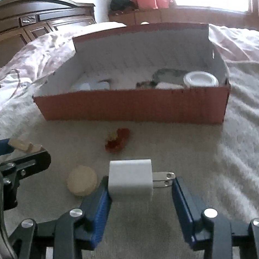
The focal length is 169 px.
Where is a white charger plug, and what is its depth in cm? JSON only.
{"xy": [131, 180], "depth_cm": 10.3}
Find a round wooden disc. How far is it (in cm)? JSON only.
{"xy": [81, 181], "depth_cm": 15.2}
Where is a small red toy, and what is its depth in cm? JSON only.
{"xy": [117, 139], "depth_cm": 18.0}
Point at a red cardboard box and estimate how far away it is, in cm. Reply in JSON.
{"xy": [131, 106], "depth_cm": 19.3}
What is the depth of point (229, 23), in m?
1.630
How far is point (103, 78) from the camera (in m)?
0.307
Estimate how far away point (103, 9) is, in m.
1.804
